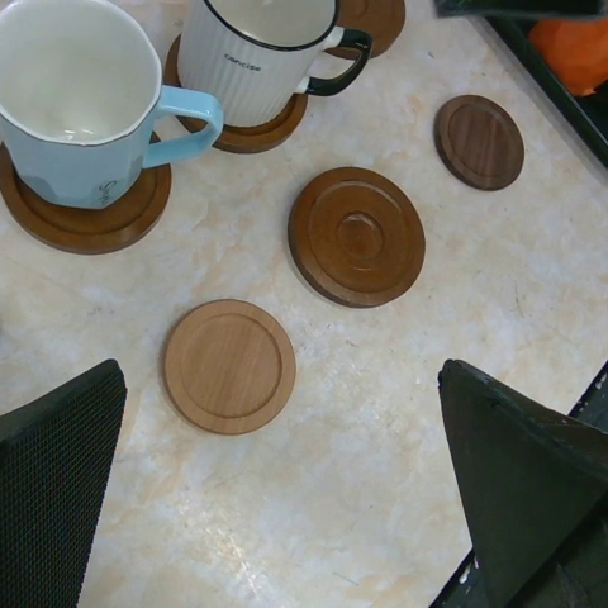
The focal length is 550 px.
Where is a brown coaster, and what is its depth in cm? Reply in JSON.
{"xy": [356, 234], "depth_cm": 41.7}
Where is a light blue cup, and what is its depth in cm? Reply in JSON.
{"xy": [69, 62], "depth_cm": 30.0}
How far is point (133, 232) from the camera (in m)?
0.36
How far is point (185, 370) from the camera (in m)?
0.35
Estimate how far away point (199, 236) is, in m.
0.39
